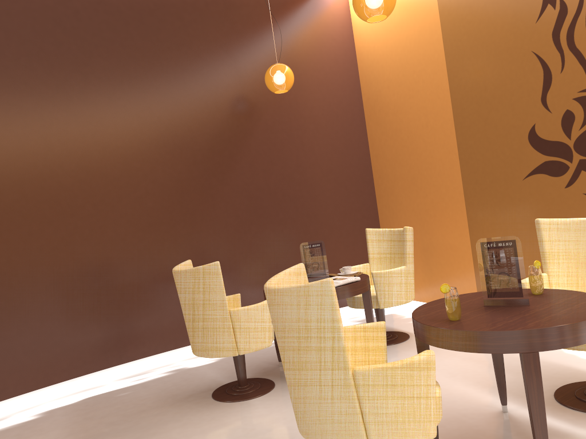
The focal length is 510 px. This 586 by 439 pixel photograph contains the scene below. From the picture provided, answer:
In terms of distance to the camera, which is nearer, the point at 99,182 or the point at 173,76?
the point at 99,182

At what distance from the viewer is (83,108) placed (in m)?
4.68

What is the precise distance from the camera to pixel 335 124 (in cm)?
600

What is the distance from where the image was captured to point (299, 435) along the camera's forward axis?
2.91 meters

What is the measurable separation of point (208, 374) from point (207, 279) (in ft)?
4.36

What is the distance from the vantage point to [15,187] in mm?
4269

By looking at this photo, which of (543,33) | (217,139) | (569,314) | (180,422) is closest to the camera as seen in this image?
(569,314)

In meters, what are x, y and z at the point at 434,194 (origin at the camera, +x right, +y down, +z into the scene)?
(1.44, -0.25, 5.17)

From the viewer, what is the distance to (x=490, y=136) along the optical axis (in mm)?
4375

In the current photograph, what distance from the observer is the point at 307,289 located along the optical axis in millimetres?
1832

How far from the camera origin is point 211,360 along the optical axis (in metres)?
4.79

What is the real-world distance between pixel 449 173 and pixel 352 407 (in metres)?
3.52

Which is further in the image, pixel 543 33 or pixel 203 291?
pixel 543 33

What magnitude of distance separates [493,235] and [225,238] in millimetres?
2624

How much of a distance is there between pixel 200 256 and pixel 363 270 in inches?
65.3

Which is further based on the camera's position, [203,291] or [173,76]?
[173,76]

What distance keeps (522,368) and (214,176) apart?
3.86 metres

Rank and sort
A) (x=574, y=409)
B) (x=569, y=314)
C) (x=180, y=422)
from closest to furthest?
1. (x=569, y=314)
2. (x=574, y=409)
3. (x=180, y=422)

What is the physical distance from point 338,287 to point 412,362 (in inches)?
75.0

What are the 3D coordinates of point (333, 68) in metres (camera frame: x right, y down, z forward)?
(0.48, -1.80, 6.02)

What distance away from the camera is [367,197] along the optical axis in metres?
6.12

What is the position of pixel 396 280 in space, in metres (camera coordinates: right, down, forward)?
(0.89, 0.52, 4.36)

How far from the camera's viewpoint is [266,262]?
5.55 meters
